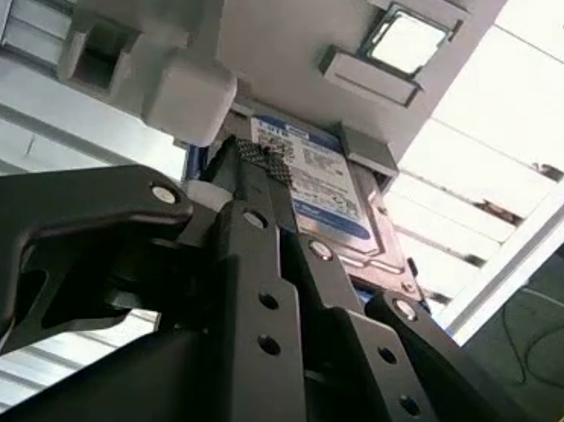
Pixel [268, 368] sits 7.9 cm from the camera.
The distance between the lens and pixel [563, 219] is 43.7 cm.
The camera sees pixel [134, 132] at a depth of 38.0 cm.
